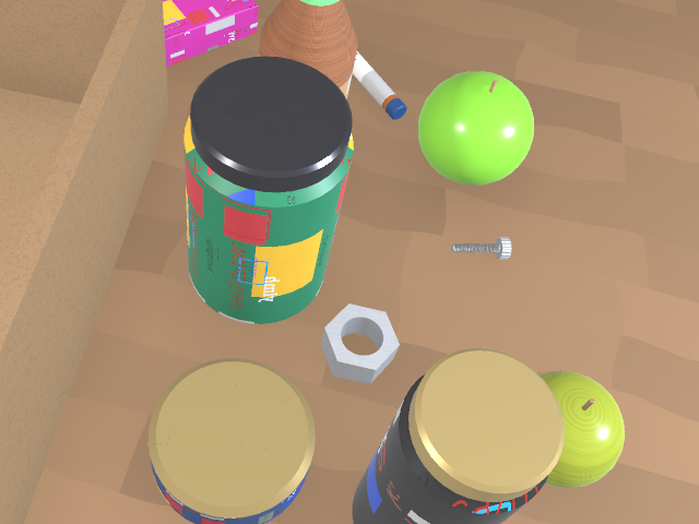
What's the length of the vector from the can at pixel (230, 442) to the nut at pixel (364, 326)? Tell me briefly.
=> Around 115 mm, point to point.
The nut at pixel (364, 326) — depth? Tell me briefly.
=> It's about 474 mm away.
Please report the distance between the lens and point (496, 391). Tell me briefly.
=> Somewhere near 310 mm.
the depth at the jar at pixel (464, 444)? Tell me briefly.
=> About 296 mm from the camera.
What's the depth to the can at pixel (230, 442)? Tell me briefly.
=> I'd estimate 397 mm.
How far off is point (497, 471) from whoever took this picture? Tell me briefly.
=> Close to 292 mm.
Of the marker at pixel (378, 88) and point (443, 488), which lies nearer to the camera? Tell me briefly.
=> Point (443, 488) is nearer the lens.
